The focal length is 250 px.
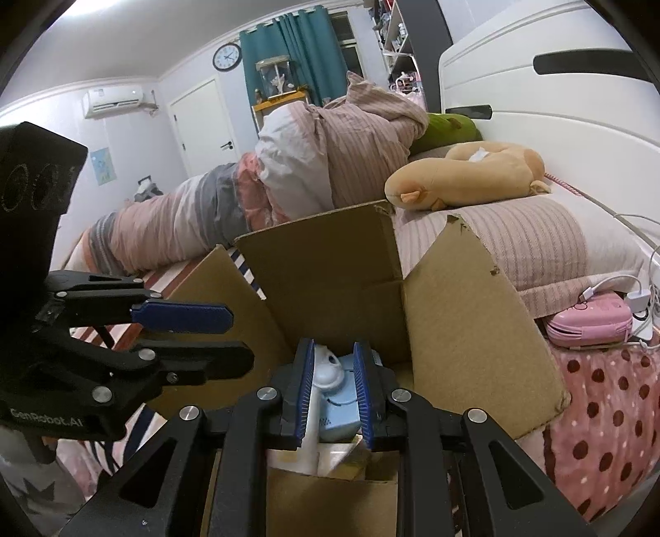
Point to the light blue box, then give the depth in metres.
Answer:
[338, 409], 0.201 metres

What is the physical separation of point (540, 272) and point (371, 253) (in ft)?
0.679

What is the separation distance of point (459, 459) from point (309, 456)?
0.140 meters

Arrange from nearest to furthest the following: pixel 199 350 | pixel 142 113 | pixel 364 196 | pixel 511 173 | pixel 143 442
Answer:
1. pixel 199 350
2. pixel 143 442
3. pixel 511 173
4. pixel 364 196
5. pixel 142 113

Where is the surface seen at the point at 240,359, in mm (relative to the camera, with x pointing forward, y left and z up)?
(108, 41, -36)

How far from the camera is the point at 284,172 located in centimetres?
55.4

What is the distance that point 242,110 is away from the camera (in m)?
2.490

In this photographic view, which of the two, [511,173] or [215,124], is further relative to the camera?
[215,124]

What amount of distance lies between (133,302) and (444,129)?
2.750ft

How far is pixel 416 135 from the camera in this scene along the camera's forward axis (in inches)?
22.68

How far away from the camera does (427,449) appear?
5.4 centimetres

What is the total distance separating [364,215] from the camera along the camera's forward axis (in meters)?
0.177

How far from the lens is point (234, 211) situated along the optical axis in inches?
25.23

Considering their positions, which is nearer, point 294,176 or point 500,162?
point 500,162

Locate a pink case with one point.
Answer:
(589, 322)

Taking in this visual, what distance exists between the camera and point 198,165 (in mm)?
2936

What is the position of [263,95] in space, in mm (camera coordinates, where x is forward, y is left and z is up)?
(2248, 752, 2117)

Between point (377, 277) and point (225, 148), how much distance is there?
342.6 cm

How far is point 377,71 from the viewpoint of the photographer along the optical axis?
2.083 meters
